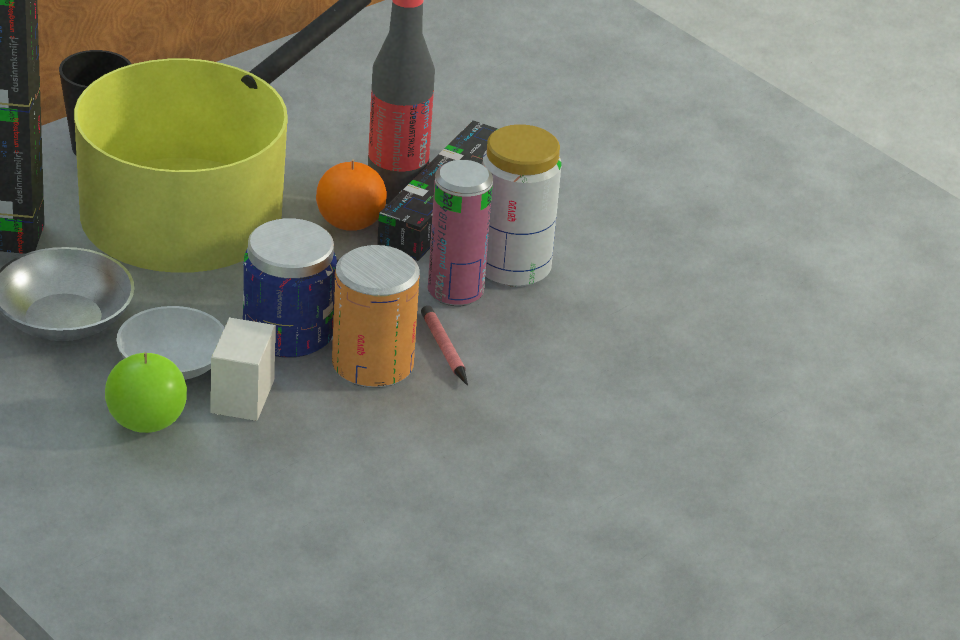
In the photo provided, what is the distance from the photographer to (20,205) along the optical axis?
2622 mm

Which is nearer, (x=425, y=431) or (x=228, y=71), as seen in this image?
(x=425, y=431)

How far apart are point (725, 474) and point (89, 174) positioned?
661 mm

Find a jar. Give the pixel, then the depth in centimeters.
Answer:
(291,284), 249.8 centimeters

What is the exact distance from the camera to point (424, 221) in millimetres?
2669

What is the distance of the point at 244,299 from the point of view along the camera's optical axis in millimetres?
2542

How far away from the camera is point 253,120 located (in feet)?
9.002

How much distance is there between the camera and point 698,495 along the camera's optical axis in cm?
243.1

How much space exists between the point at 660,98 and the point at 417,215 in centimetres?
39.5

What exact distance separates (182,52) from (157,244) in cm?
70.3

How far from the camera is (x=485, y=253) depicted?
8.568 feet

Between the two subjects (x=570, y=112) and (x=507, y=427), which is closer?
(x=507, y=427)

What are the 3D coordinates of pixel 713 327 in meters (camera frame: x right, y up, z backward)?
(0.218, -0.007, -2.631)

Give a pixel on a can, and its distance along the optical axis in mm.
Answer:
(459,232), 2577 mm

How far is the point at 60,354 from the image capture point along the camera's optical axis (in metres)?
2.533

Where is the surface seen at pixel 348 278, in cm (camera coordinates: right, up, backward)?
(-11.5, 3.6, -246.7)

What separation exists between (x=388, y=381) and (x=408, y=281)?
0.335 feet

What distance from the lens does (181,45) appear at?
129.09 inches

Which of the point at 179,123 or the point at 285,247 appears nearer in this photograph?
the point at 285,247
